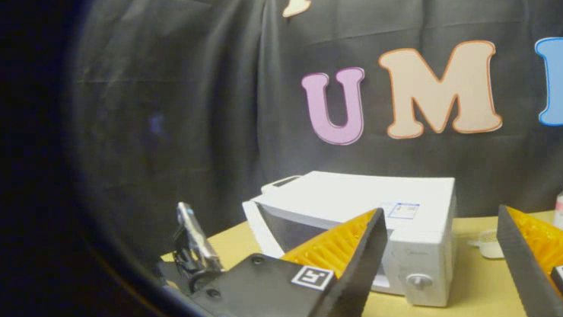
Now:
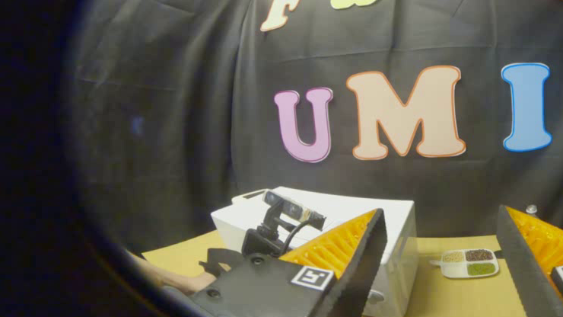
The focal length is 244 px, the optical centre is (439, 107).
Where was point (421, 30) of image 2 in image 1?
[452, 6]
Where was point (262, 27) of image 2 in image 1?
[285, 12]
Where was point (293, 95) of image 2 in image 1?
[322, 77]
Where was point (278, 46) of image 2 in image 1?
[303, 30]
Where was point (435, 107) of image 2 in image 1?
[471, 82]
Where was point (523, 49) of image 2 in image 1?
[554, 24]
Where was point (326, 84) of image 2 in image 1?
[356, 64]
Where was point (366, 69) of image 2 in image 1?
[398, 47]
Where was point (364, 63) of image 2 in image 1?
[396, 41]
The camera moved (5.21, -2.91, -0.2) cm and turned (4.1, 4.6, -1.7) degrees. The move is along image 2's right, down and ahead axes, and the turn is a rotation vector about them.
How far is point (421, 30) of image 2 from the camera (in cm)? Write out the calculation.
Match in image 1: (452, 6)
Lens distortion: too large to triangulate
Depth ≈ 77.5 cm
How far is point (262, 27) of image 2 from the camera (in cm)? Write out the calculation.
Match in image 1: (285, 12)
Lens distortion: too large to triangulate
Depth ≈ 81.6 cm
